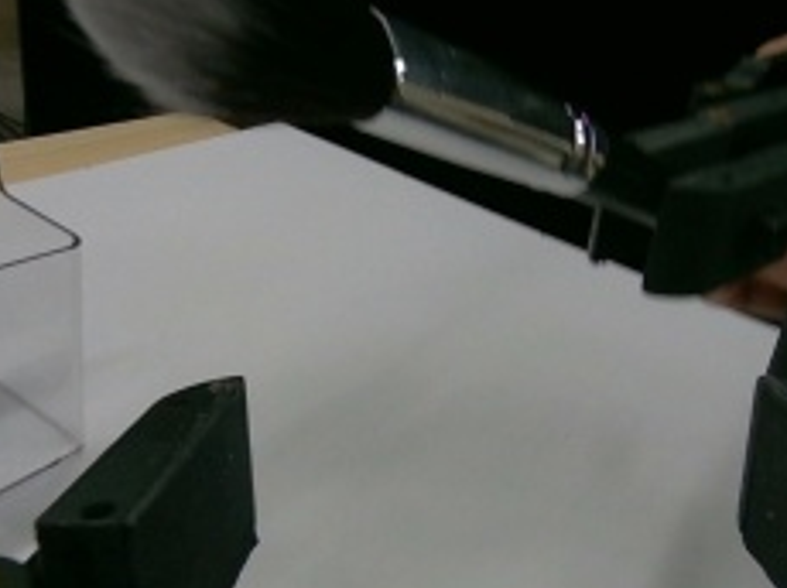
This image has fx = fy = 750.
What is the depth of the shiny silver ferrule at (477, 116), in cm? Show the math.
Physical span ≈ 1.4 cm
Edge pixels: (456, 162), (498, 72)
Apparent span = sqrt((498 - 456)^2 + (162 - 72)^2) = 99 px
Distance = focal length * physical span / apparent span = 750 * 1.4 / 99 = 10.6 cm
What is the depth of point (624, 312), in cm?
49.4
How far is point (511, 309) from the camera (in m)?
0.46
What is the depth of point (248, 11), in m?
0.07
